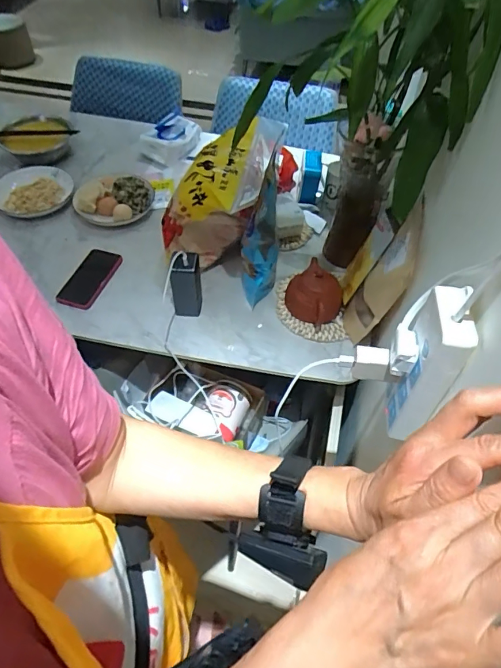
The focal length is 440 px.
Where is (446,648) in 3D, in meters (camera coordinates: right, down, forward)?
(0.099, 0.159, 0.223)

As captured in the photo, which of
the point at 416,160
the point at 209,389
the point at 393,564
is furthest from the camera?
the point at 209,389

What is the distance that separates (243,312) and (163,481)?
1.893 feet

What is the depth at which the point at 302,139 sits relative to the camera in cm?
134.9

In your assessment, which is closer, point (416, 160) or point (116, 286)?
point (416, 160)

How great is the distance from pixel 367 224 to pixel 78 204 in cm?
65.2

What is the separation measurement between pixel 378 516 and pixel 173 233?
2.254ft

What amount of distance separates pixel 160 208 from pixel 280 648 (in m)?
0.98

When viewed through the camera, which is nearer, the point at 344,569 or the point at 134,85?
the point at 344,569

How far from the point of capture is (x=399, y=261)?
28.20 inches

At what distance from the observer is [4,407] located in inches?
9.53

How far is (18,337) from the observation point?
9.78 inches

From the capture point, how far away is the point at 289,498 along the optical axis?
0.34m

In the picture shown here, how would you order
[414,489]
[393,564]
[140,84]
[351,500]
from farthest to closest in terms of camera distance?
[140,84], [351,500], [414,489], [393,564]

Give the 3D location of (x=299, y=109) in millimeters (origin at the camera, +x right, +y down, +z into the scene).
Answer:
(143, -657, 1291)

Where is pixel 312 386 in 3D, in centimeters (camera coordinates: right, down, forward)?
(13.1, 11.1, 92.9)

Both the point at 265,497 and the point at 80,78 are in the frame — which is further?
the point at 80,78

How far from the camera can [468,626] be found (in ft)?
0.73

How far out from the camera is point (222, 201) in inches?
29.75

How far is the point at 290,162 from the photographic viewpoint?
3.758 feet

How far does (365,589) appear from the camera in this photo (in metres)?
0.24

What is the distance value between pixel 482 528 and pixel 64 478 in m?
0.25

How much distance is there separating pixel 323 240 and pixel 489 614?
0.89 meters
